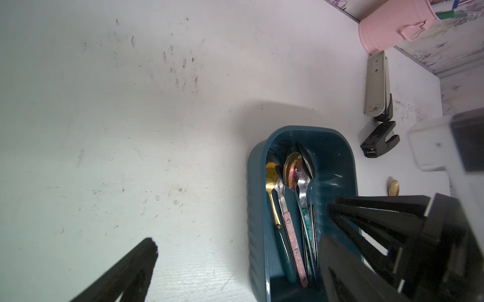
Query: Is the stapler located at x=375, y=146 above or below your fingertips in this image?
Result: In the image, the stapler located at x=375, y=146 is above the fingertips.
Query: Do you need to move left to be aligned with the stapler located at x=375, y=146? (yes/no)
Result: no
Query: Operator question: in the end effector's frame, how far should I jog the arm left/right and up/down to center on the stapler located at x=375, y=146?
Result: Go 28.2 cm right and 6.6 cm down.
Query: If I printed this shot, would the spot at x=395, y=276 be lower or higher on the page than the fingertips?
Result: The spot at x=395, y=276 is lower in the shot.
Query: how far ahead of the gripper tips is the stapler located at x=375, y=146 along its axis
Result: Estimated 25.3 cm.
